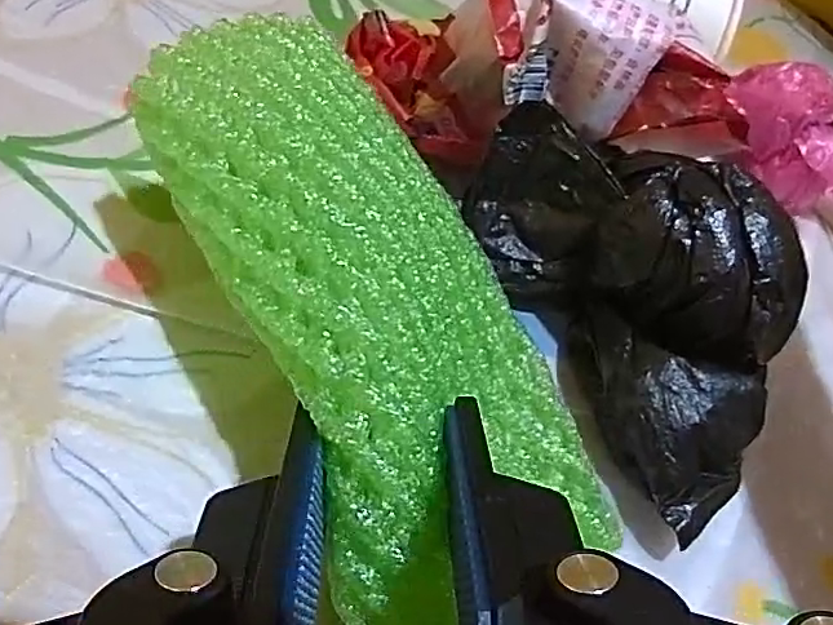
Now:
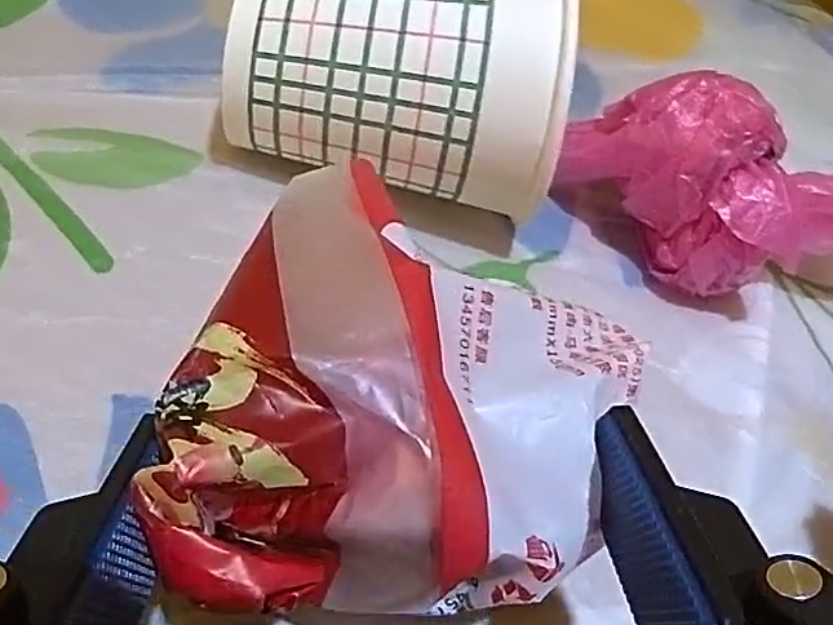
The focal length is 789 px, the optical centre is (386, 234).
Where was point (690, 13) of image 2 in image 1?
[779, 50]
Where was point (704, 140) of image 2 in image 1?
[797, 99]
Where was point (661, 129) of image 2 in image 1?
[771, 88]
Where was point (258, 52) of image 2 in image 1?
out of view
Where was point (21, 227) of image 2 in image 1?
hidden
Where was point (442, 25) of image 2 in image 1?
out of view
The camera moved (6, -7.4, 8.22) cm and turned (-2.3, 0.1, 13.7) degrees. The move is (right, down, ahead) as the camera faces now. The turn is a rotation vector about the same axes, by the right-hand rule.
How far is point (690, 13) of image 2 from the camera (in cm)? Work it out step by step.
Same point in image 1: (779, 50)
Lens distortion: too large to triangulate
Depth by eye ≈ 30.1 cm
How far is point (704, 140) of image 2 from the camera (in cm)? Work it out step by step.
Same point in image 1: (797, 99)
Lens distortion: too large to triangulate
Depth by eye ≈ 18.4 cm
